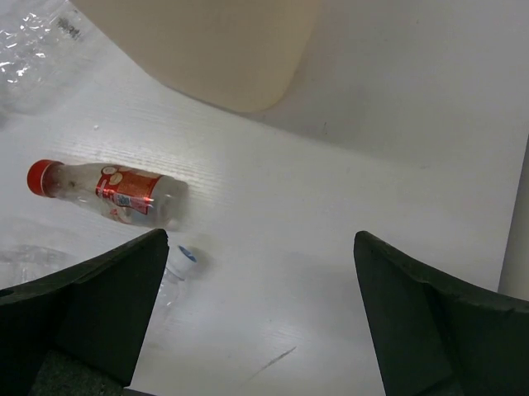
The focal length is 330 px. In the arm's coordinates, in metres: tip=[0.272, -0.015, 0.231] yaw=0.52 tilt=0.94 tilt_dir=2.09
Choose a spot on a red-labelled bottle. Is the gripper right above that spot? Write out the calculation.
Red-labelled bottle: pixel (107, 191)
Spot straight below the gripper: (266, 226)
Gap right in the picture ≈ -0.155 m
Gap up in the picture ≈ 0.033 m
Picture right, in the arm's axes = (cos(yaw), sin(yaw)) = (cos(0.52), sin(0.52)) = (0.868, 0.497)
Picture up, in the arm's axes = (-sin(yaw), cos(yaw)) = (-0.497, 0.868)
Move = gap right × picture right + gap up × picture up = -0.155 × (0.868, 0.497) + 0.033 × (-0.497, 0.868) = (-0.151, -0.048) m
New position = tip + move = (0.272, -0.015) + (-0.151, -0.048) = (0.121, -0.063) m
Distance to move = √((-0.151)² + (-0.048)²) = 0.158 m
Lined up (within 0.02 m)? 0.158 ≥ 0.02, so no
